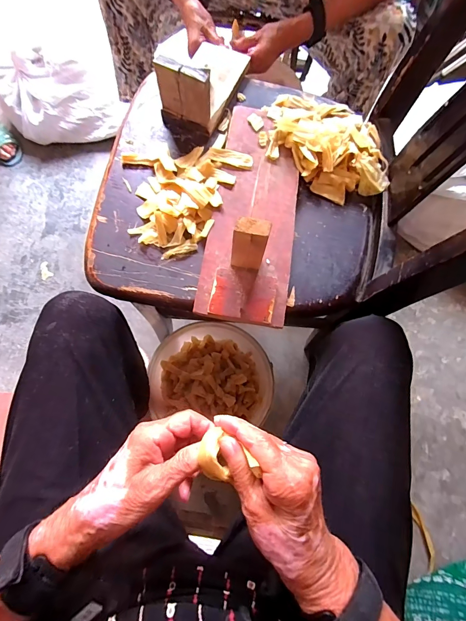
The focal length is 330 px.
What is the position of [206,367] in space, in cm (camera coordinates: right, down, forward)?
(-5.5, 11.7, 67.4)

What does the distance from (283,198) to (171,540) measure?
0.453m

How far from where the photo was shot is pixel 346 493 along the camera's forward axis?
328 millimetres

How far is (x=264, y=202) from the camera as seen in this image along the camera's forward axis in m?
0.476

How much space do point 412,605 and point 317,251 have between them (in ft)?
2.249

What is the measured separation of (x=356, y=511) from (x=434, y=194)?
746 millimetres

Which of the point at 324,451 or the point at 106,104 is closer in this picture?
the point at 324,451

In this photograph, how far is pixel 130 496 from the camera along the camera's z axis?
24.6cm

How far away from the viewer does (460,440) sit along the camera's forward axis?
80.3 centimetres

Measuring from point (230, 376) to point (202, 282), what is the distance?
1.020ft

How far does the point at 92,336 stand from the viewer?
385mm

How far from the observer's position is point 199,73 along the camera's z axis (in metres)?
0.449

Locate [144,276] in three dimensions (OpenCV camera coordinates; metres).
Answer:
(-0.122, -0.047, 0.451)

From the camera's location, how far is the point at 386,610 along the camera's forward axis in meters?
0.245

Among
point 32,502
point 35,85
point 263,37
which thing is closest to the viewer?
point 32,502

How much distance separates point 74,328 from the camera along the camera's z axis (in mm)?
377

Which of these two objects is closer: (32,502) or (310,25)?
(32,502)

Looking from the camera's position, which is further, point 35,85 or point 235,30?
point 35,85

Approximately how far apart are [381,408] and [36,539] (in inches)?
13.02

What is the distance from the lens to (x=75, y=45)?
1.423 m

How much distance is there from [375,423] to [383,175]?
357mm

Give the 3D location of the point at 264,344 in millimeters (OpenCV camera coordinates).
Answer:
(80, 86, 844)

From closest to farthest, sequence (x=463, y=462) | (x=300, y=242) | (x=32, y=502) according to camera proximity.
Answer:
(x=32, y=502)
(x=300, y=242)
(x=463, y=462)
